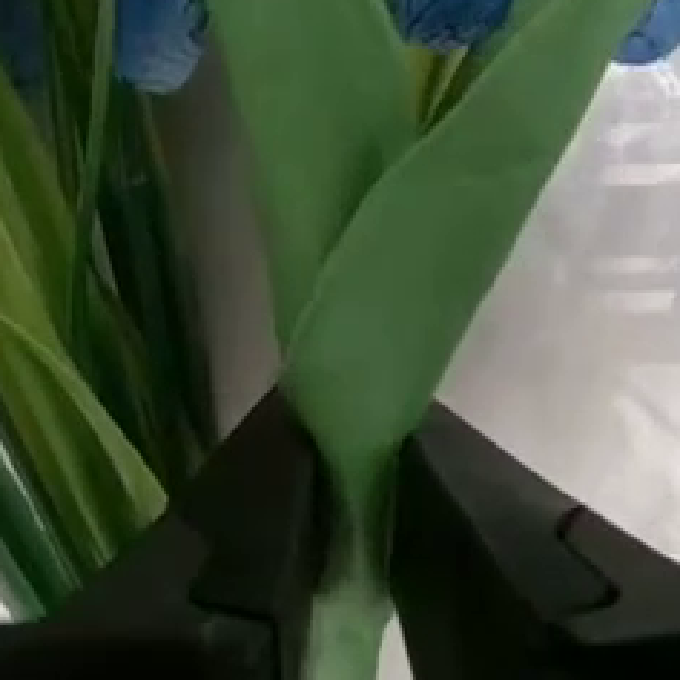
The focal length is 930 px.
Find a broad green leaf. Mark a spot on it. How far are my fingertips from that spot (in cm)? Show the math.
Where the fingertips would meet: at (343, 429), depth ≈ 10.9 cm
Broad green leaf: at (317, 70), depth ≈ 8.2 cm
Ahead = object depth − fingertip depth = 8.2 − 10.9 = -2.7 cm
Right of the fingertips ≈ -0.5 cm
Down from the fingertips ≈ -3.6 cm
Straight-line distance = √(ahead² + right² + down²) = √((-2.7)² + (-0.5)² + (-3.6)²) = 4.5 cm
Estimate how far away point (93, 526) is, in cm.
10.4
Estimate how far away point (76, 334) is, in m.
0.101
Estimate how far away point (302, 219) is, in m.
0.087
